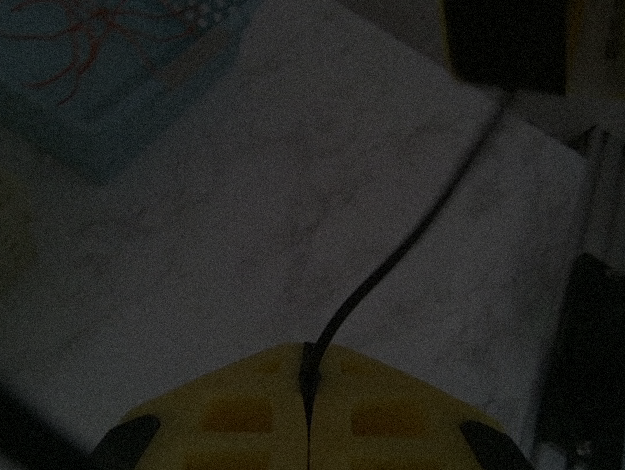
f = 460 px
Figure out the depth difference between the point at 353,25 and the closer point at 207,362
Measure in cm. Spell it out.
twenty-two centimetres
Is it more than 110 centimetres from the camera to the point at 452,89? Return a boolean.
false
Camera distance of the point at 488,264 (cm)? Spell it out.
forty-three centimetres
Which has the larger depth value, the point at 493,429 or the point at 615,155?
the point at 615,155
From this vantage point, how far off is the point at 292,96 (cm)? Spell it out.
forty-six centimetres
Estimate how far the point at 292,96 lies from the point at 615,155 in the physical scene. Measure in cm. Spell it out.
forty-one centimetres
